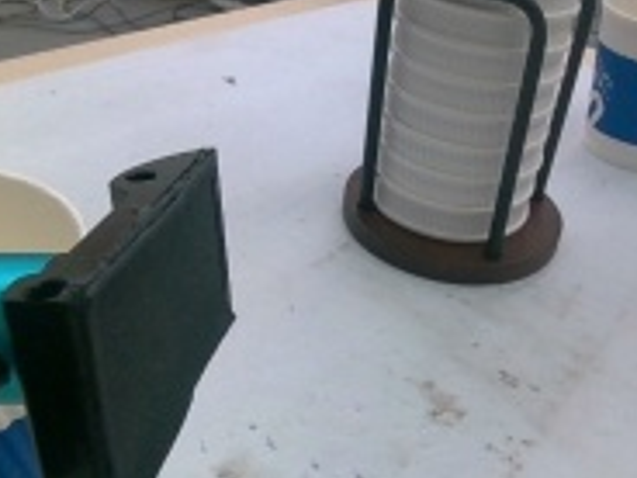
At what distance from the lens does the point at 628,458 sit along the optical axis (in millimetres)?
251

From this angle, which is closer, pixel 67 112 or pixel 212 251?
pixel 212 251

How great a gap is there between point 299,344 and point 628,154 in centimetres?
25.7

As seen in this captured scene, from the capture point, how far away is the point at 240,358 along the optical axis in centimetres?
28.2

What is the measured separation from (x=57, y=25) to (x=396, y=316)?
2.241m

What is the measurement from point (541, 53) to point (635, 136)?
18.4cm

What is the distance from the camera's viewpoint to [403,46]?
30.6cm

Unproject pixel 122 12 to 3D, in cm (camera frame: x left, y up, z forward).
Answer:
(61.2, 72.4, 245.5)

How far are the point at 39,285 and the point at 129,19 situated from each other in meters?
2.485

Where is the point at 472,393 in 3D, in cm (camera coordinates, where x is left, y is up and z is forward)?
(-5.7, -5.6, 27.3)

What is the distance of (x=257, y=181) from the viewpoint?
1.273 feet

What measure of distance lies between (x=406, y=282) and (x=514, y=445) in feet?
0.306

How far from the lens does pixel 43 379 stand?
0.243 ft

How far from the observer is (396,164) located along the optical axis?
0.331 metres

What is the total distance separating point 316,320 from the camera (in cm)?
30.2

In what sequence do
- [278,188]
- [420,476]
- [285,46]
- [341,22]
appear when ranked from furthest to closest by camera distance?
[341,22]
[285,46]
[278,188]
[420,476]

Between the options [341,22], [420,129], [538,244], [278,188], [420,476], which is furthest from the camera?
[341,22]

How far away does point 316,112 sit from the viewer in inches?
18.39

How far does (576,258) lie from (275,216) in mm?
145

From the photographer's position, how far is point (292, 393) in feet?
0.882

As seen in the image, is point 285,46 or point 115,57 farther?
point 285,46

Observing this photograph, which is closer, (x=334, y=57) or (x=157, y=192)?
(x=157, y=192)

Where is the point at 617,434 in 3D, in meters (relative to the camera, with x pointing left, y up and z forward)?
(-0.106, -0.070, 0.259)
